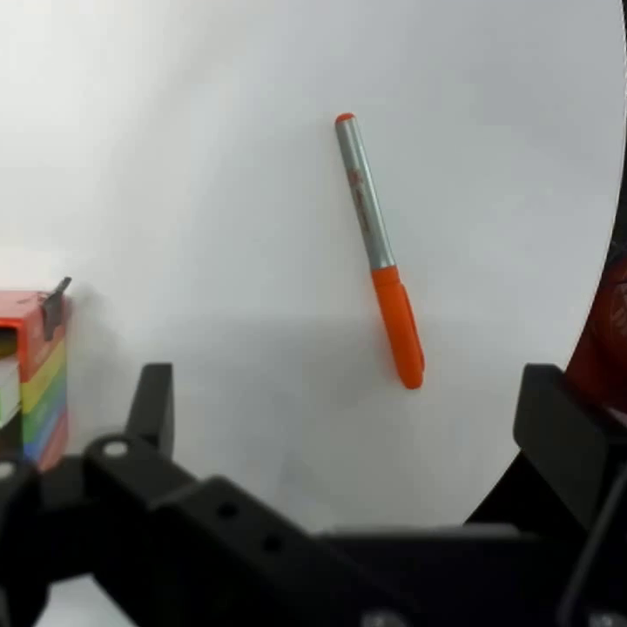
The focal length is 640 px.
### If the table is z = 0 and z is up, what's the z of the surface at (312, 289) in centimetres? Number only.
0.0

